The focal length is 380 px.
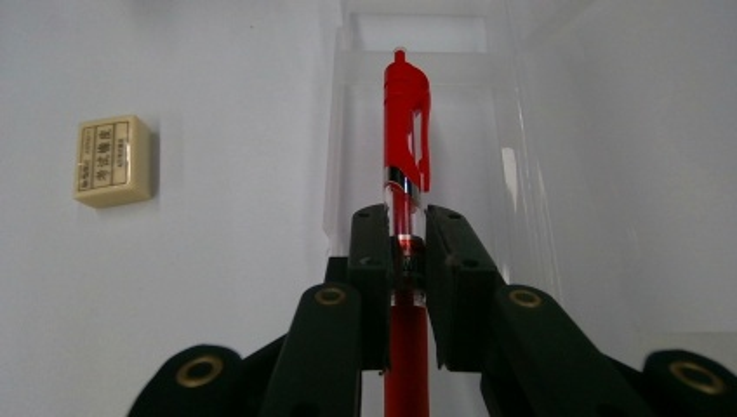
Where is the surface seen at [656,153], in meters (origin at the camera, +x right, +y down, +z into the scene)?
(0.121, -0.023, 0.157)

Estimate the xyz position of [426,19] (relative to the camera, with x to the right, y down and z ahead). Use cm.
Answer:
(2.8, -9.1, 18.2)

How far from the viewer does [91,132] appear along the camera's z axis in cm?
14.6

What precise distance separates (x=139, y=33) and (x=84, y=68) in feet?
0.097

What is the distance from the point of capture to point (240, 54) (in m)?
0.174

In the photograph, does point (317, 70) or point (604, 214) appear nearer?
point (604, 214)

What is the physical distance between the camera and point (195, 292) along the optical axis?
13.8 cm

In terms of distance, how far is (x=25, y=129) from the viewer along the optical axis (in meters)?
0.161

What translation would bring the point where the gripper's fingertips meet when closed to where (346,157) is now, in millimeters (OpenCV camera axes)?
(-18, -28, 44)

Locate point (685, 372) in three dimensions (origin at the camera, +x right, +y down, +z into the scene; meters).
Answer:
(0.045, 0.023, 0.053)

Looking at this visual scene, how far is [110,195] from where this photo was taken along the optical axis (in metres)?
0.141

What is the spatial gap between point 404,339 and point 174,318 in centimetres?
9.2

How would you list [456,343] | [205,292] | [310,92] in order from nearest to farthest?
[456,343]
[205,292]
[310,92]

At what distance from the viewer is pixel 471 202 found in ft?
0.492

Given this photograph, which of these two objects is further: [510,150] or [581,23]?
[581,23]

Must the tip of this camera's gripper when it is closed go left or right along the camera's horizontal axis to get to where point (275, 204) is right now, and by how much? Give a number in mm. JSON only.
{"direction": "left", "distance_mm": 45}

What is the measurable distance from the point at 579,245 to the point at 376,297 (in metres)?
0.107

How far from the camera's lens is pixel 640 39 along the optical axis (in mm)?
178

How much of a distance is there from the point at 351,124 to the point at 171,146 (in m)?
0.077

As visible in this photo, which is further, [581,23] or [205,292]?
[581,23]

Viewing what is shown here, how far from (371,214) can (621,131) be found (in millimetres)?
131

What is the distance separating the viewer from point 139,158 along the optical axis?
0.147 metres

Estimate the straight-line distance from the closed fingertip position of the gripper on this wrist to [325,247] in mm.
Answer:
41

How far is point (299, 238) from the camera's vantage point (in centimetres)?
14.5

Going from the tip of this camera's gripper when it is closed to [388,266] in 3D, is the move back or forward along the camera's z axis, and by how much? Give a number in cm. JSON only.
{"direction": "back", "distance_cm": 3.8}

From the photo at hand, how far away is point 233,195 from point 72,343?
0.249ft

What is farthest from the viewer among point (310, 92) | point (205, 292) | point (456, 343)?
point (310, 92)
